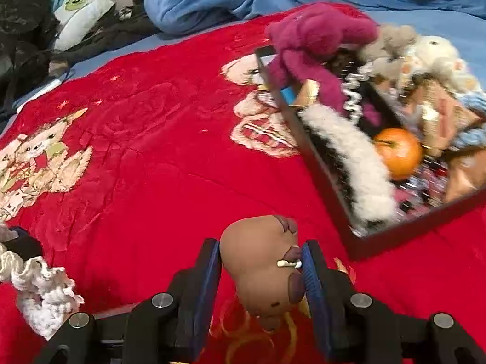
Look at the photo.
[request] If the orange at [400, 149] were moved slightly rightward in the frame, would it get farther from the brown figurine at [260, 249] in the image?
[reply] yes
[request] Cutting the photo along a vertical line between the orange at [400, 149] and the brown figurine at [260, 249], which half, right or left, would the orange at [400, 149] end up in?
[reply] right
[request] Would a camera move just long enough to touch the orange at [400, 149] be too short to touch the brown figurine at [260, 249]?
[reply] no
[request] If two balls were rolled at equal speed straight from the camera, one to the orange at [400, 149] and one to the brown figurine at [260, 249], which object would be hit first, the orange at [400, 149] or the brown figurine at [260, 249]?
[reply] the brown figurine
